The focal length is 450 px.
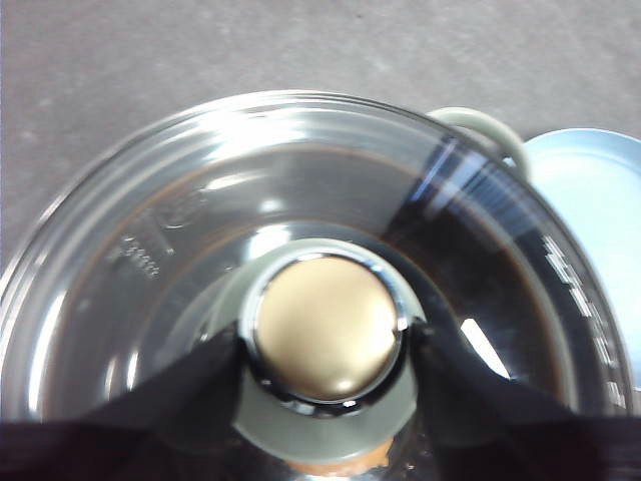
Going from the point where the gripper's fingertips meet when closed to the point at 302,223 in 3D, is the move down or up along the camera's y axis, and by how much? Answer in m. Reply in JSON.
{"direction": "up", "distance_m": 0.036}

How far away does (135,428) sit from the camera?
0.075 meters

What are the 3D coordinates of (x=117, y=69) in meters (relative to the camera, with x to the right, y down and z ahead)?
(-0.174, -0.142, 0.380)

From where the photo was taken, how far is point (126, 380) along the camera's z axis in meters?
0.208

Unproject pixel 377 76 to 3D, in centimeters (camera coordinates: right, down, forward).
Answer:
(4.3, -14.4, 40.0)

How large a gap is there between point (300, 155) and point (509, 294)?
117mm

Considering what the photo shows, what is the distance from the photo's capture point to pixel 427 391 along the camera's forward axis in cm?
11.6

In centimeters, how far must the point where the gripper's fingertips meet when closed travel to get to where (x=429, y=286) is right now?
11.5

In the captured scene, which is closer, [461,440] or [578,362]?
[461,440]

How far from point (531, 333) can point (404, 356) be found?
0.110 m

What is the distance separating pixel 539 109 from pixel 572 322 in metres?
0.269

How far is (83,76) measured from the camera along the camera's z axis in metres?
0.375

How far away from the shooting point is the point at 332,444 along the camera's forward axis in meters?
0.121

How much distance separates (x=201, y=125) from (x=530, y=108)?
311 mm

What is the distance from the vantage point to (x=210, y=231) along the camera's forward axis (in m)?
0.224

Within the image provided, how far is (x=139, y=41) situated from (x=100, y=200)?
261mm

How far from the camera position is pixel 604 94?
41.3 centimetres

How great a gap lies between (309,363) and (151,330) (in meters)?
0.133

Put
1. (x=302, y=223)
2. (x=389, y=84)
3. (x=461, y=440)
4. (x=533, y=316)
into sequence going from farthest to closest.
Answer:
(x=389, y=84) → (x=302, y=223) → (x=533, y=316) → (x=461, y=440)

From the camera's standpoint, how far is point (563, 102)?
406mm

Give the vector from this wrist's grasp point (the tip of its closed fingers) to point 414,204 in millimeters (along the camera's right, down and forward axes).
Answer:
(43, -45, 94)

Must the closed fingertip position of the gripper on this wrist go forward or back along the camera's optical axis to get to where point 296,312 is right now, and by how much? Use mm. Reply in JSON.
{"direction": "back", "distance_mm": 19}

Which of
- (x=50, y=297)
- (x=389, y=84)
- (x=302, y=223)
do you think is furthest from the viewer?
(x=389, y=84)

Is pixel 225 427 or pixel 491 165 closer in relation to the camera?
pixel 225 427

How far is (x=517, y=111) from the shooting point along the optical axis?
1.307ft

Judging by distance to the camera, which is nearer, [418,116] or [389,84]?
[418,116]

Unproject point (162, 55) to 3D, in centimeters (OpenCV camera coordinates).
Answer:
(-14.0, -15.8, 38.9)
